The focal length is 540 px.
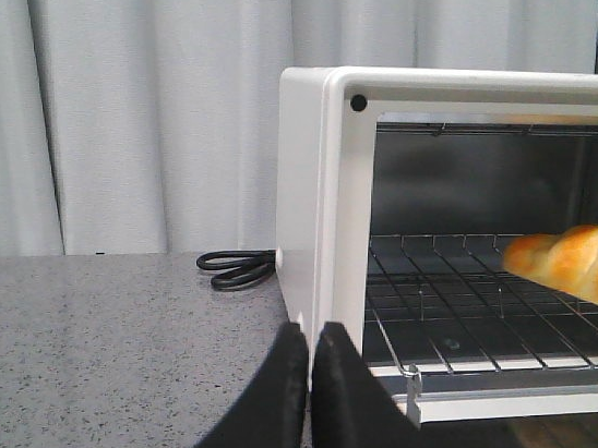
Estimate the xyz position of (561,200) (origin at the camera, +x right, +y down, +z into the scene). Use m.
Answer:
(0.254, -0.023, 0.518)

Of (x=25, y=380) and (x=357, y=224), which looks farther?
(x=25, y=380)

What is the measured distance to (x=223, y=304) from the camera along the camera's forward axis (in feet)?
1.588

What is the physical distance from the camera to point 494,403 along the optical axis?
280mm

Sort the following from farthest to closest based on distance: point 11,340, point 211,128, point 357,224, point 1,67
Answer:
1. point 211,128
2. point 1,67
3. point 11,340
4. point 357,224

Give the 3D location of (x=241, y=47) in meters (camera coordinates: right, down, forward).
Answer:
(-0.060, -0.185, 0.560)

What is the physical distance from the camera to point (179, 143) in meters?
0.610

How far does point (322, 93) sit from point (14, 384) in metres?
0.281

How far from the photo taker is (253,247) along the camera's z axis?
63.3 cm

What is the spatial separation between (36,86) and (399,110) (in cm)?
43.4

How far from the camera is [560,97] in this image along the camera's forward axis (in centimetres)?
26.1

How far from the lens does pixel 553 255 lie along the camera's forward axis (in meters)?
0.309

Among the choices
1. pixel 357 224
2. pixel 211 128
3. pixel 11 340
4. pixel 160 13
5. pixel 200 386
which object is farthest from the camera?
pixel 211 128

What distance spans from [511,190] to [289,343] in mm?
463

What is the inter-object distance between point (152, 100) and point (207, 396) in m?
0.348

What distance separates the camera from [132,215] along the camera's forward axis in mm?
600

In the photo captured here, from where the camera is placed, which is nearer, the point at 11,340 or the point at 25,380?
the point at 25,380

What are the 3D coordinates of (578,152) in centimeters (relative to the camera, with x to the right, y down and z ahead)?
(26.1, -6.7, 49.8)

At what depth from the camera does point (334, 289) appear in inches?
10.80

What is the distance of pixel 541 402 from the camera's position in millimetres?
281

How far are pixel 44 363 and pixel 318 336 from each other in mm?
347

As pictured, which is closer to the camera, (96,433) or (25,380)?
(96,433)

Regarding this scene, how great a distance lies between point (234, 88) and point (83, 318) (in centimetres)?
29.0
